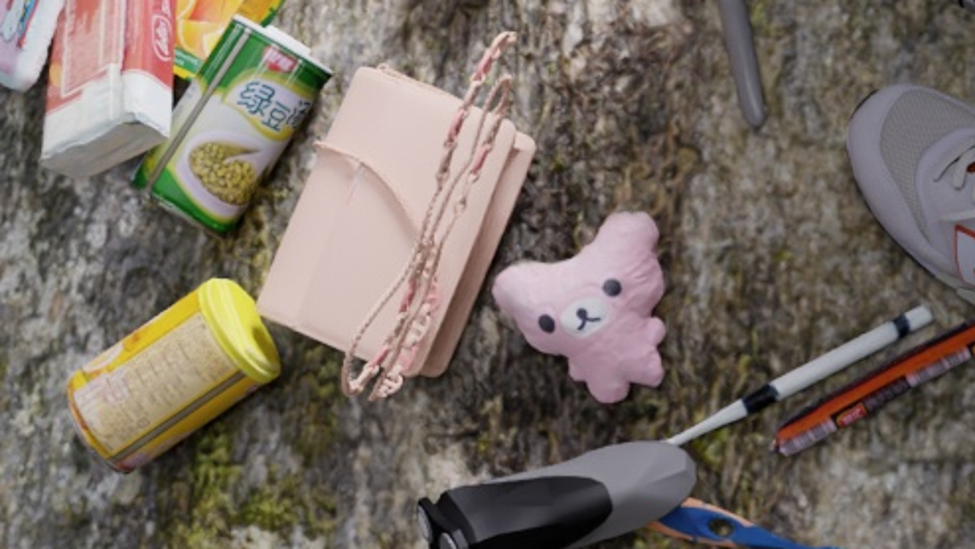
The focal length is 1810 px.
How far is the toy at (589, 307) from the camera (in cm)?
99.8
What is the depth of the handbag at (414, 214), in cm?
97.5
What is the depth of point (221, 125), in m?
1.04
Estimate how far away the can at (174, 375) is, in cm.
102.7
